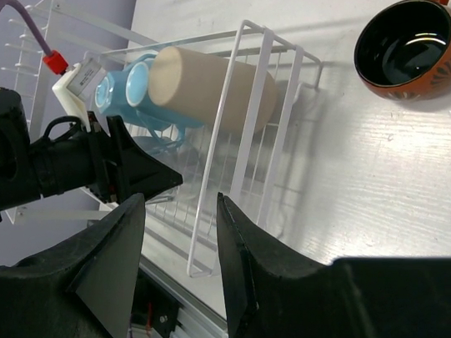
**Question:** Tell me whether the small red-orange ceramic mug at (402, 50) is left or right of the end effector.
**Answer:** right

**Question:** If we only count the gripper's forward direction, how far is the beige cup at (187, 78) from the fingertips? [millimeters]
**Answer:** 176

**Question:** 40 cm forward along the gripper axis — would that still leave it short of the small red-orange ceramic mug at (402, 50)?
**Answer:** no

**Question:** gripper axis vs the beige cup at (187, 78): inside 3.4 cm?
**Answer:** no

